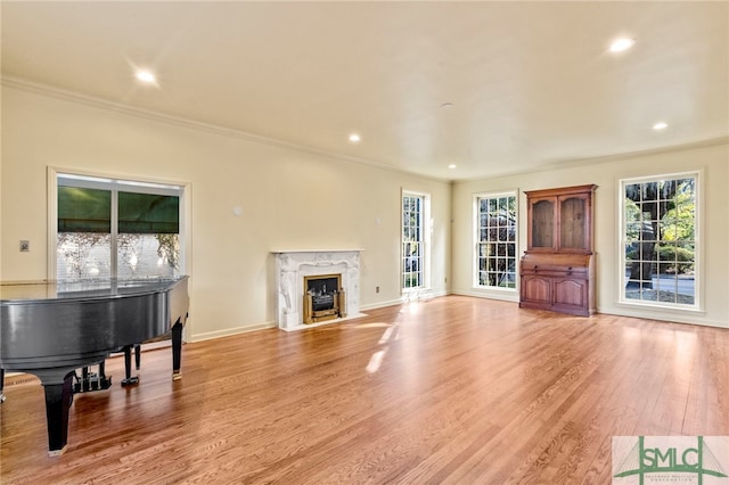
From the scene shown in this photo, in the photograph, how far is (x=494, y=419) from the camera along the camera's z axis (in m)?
2.43

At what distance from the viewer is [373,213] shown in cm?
651

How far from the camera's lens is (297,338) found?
177 inches

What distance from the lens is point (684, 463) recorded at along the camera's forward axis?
199 centimetres

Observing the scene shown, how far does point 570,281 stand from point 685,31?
443cm

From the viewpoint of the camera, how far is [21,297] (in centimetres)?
207

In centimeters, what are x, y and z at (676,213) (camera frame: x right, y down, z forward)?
(493, -46, 542)

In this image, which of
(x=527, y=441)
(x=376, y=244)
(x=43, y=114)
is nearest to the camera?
(x=527, y=441)

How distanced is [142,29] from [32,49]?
3.52 feet

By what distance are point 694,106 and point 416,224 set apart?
4.75 metres

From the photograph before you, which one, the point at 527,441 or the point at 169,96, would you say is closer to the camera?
the point at 527,441

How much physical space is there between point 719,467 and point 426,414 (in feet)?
5.40

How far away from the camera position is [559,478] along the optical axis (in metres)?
1.82

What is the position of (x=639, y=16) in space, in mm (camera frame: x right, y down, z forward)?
(1793, -1474, 2234)

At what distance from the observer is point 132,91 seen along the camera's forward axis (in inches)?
135

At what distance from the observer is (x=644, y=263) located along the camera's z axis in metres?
5.73

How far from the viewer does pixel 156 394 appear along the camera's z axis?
2836 millimetres

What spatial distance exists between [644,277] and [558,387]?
13.6ft

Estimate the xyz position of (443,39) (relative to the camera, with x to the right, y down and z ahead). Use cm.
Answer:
(58, -149, 251)

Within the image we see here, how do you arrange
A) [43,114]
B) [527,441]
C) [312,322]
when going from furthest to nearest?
[312,322] > [43,114] > [527,441]

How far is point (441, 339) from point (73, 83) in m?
4.81

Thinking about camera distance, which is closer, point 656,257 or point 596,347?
point 596,347

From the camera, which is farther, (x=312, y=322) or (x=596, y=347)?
(x=312, y=322)
